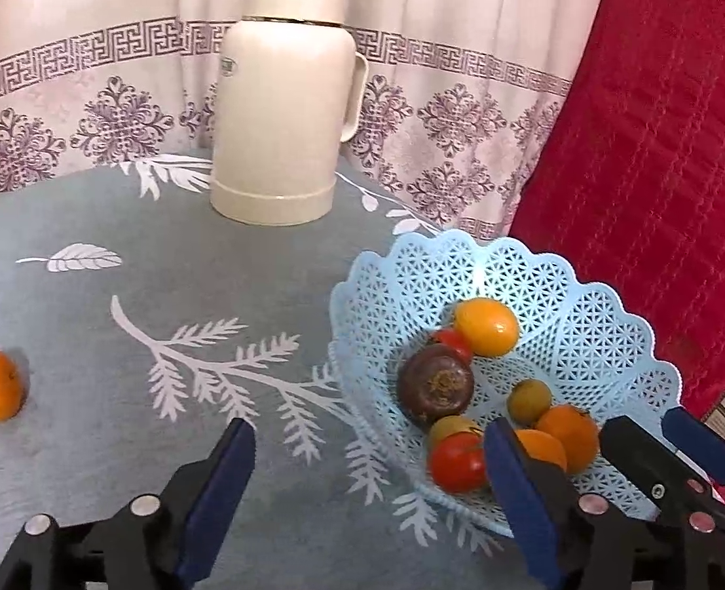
Say which is nearer to the lens: the counter at x=122, y=352 or pixel x=328, y=291.
the counter at x=122, y=352
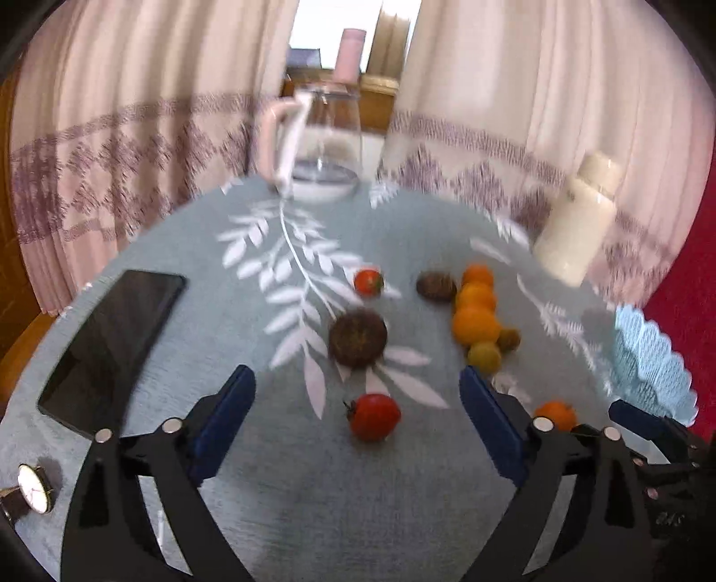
Say which is nearer to the lens: the red tomato at x=373, y=415 or the brown round fruit at x=358, y=338.
the red tomato
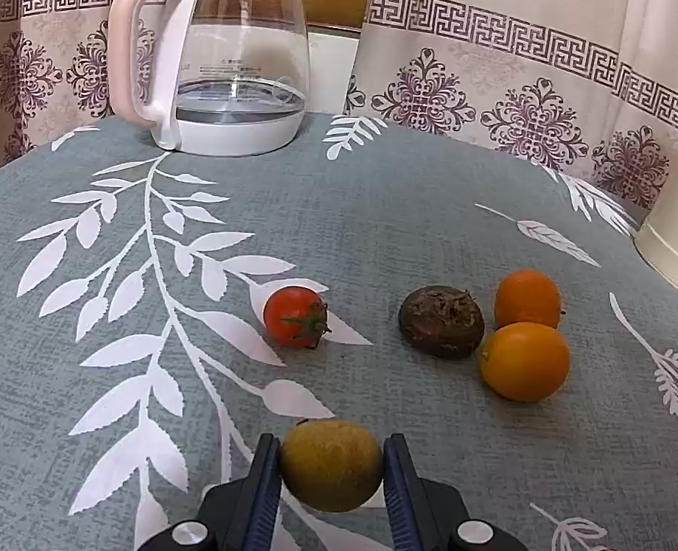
Say which is nearer to the lens: pixel x=504, y=65 or the matt woven cloth at x=407, y=207.
the matt woven cloth at x=407, y=207
